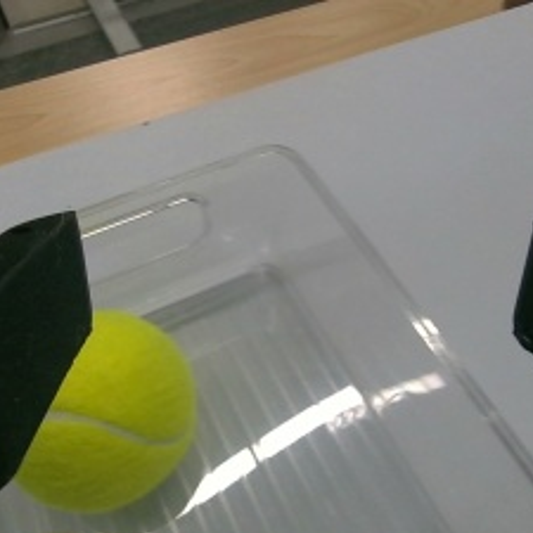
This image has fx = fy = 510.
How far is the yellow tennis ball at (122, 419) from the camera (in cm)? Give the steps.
Real size ~ 6.0 cm
Opposite edges: (78, 510), (165, 333)
Size in pixels = sqrt((165 - 78)**2 + (510 - 333)**2) = 197 px
Distance from the camera = focal length * real size / size in pixels = 510 * 6.0 / 197 = 15.5 cm
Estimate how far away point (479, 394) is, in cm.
21.2
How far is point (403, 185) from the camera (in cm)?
28.4
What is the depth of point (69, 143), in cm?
33.2
